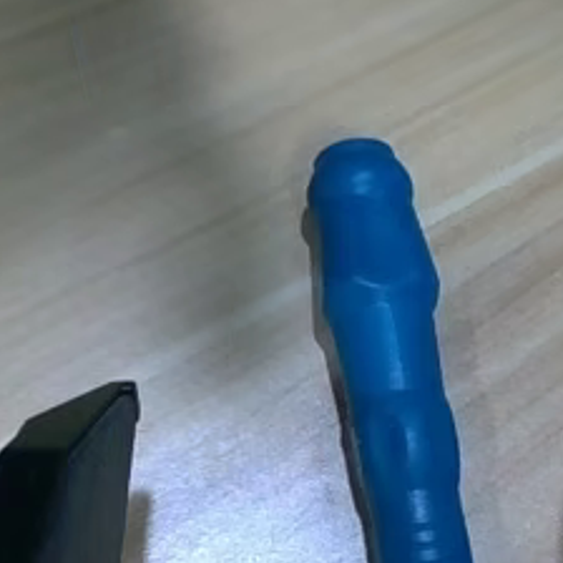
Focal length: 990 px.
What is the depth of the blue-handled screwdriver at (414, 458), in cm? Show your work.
Actual size ≈ 1.8 cm
Opposite edges: (358, 467), (459, 451)
Apparent size = √((459 − 358)² + (467 − 451)²) = 102 px
Depth = focal length × actual size / apparent size = 990 × 1.8 / 102 = 17.5 cm
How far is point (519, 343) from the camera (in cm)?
19.5
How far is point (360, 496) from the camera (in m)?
0.180
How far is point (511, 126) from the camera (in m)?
0.211
